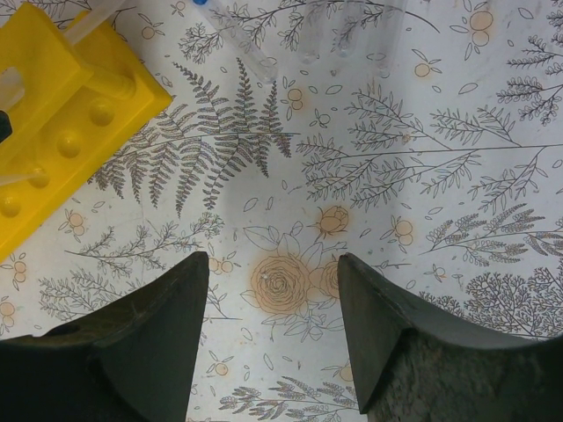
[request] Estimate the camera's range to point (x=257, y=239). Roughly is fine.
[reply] 10 inches
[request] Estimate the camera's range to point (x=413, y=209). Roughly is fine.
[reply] 10 inches
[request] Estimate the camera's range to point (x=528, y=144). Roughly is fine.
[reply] 9 inches
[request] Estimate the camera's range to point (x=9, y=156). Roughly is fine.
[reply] 7 inches
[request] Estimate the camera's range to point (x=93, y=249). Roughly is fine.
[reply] 11 inches
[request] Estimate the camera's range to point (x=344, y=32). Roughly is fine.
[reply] 9 inches
